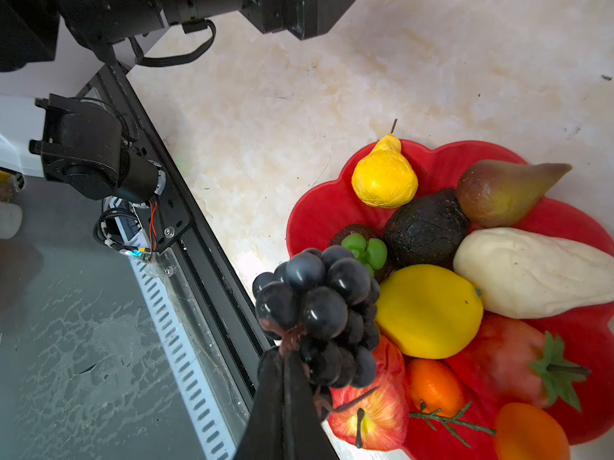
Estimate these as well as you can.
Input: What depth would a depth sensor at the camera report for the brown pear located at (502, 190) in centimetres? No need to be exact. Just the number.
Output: 20
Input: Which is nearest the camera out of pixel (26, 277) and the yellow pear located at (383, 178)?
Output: yellow pear located at (383, 178)
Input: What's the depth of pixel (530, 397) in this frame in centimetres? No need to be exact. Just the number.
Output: 19
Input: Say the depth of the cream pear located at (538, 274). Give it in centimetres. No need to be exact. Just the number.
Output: 19
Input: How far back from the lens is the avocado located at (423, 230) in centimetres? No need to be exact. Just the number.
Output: 23
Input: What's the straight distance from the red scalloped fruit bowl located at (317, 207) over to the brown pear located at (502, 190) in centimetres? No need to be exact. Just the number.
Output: 15
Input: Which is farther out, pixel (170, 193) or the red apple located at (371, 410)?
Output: pixel (170, 193)
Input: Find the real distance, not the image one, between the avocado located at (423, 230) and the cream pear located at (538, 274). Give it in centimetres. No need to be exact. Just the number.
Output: 7
